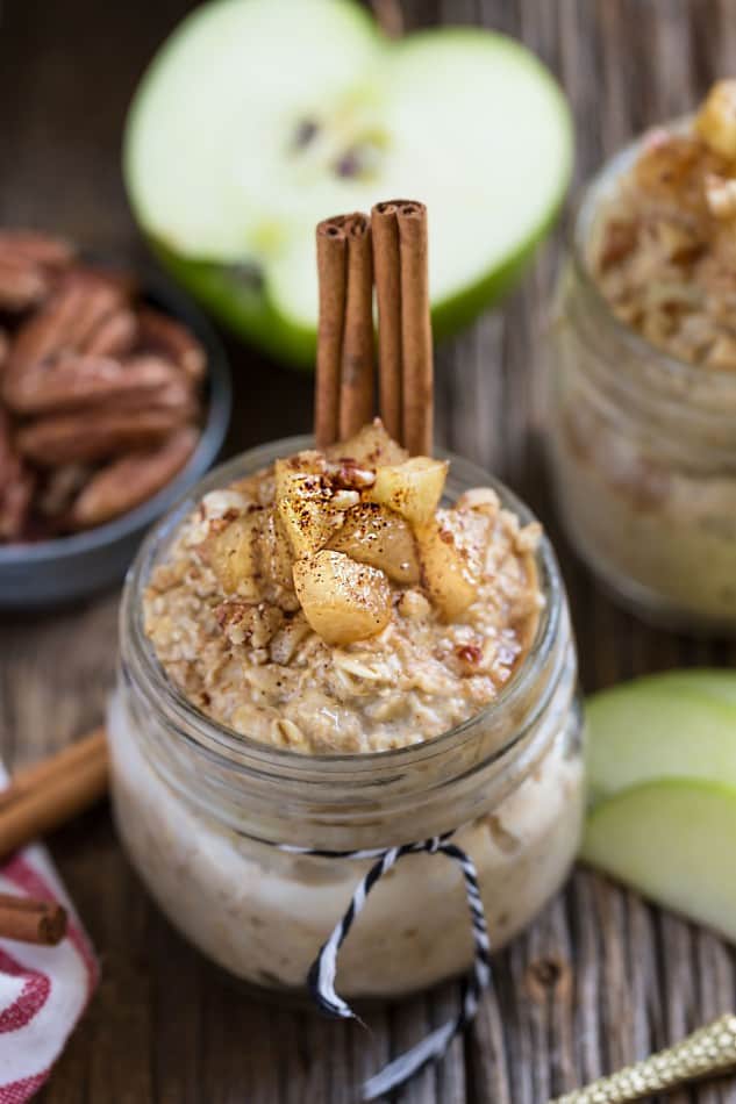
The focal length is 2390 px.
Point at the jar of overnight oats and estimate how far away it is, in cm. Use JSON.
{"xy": [341, 774], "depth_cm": 38.7}
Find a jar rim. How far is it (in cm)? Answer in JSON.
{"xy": [340, 760], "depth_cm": 38.5}
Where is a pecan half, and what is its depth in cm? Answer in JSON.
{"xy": [92, 435], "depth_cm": 50.9}
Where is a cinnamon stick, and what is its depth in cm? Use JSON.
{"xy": [415, 330], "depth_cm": 41.1}
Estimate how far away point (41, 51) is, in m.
0.607
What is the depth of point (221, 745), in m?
0.393
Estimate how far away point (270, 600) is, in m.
0.399
